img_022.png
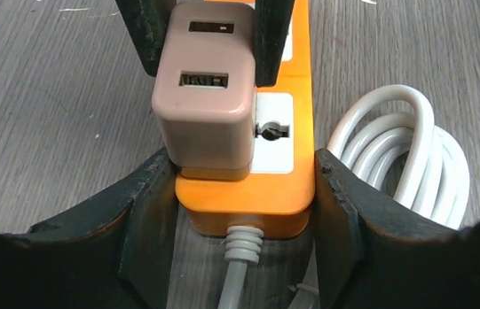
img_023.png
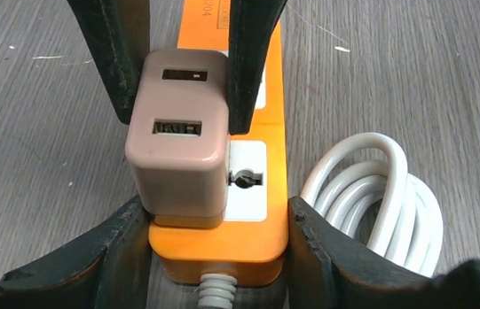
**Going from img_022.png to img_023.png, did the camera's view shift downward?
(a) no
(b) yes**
a

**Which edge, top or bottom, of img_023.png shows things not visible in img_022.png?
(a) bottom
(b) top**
b

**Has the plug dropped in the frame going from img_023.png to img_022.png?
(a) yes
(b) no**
b

